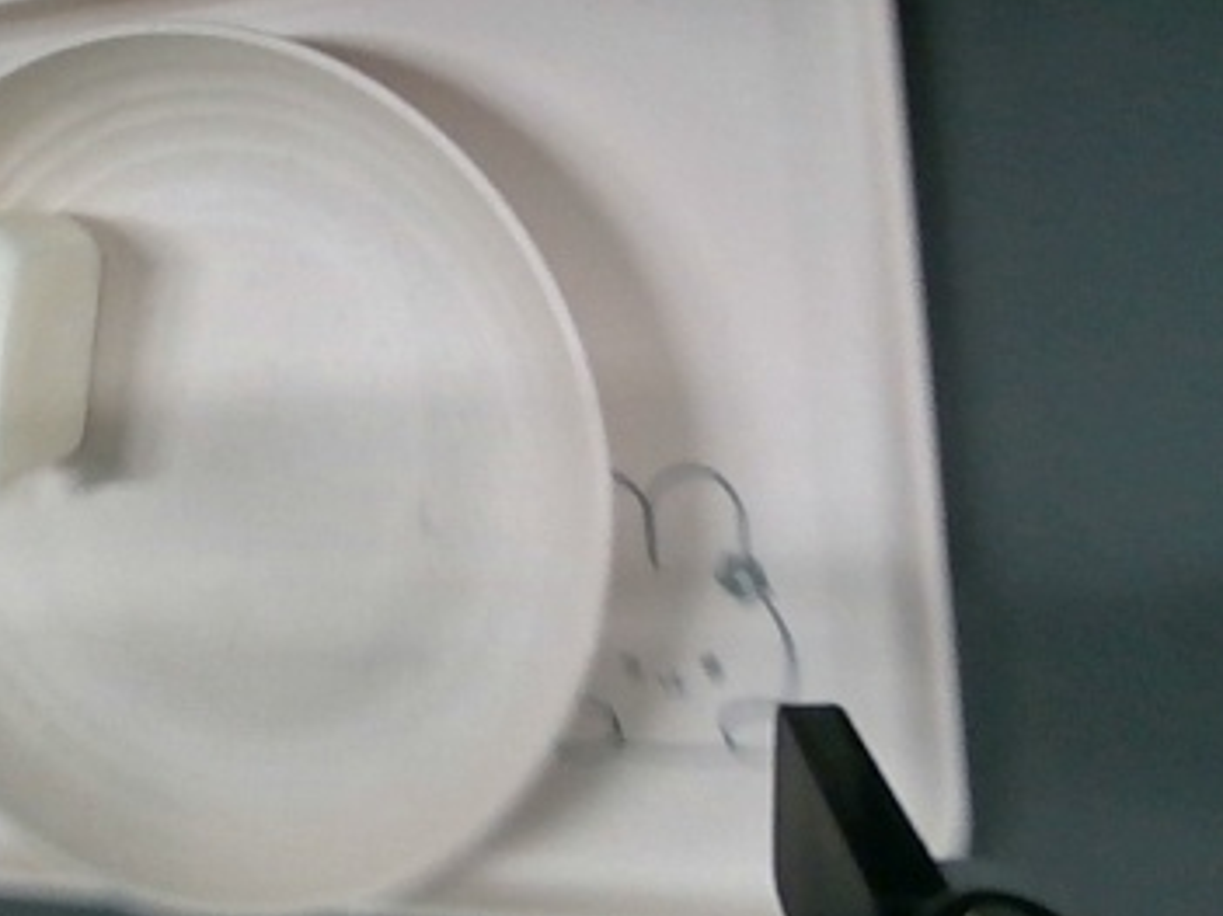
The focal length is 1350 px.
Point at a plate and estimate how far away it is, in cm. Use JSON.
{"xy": [266, 639], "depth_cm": 31.6}
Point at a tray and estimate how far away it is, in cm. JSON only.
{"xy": [653, 53], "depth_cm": 27.8}
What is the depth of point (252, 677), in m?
0.318
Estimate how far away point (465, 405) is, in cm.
29.5
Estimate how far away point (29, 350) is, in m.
0.286
